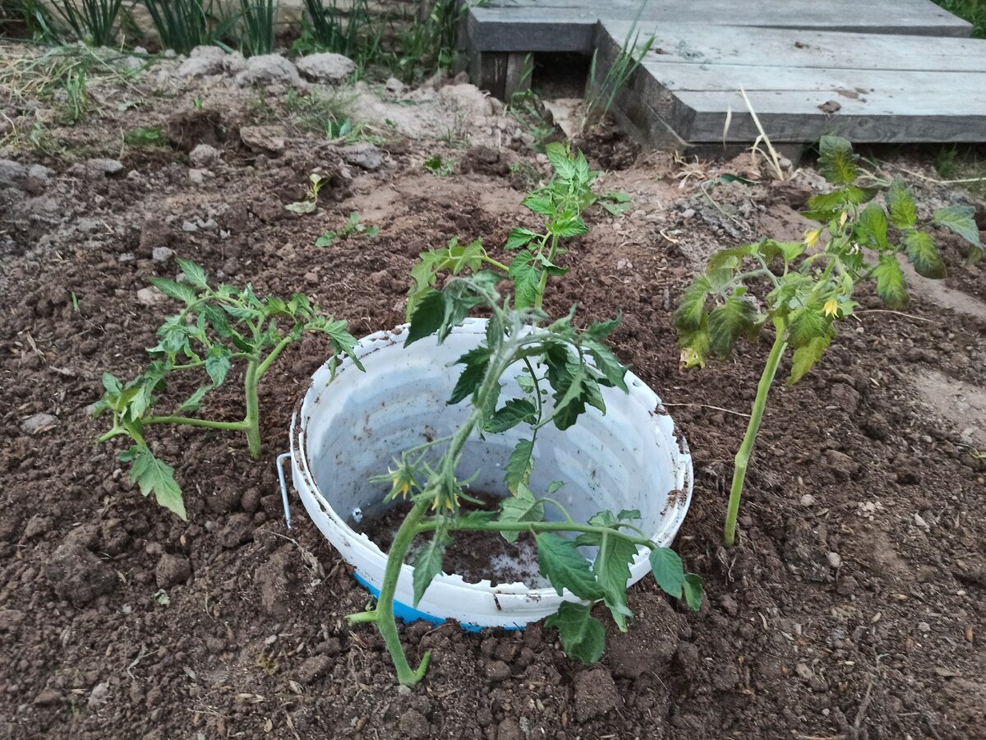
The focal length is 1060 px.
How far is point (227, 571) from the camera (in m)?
0.775
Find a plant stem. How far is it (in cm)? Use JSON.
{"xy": [753, 434], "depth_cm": 75.4}
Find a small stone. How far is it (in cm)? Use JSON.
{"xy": [268, 71], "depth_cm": 131.5}
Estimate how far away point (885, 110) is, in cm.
127.6
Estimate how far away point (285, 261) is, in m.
1.032
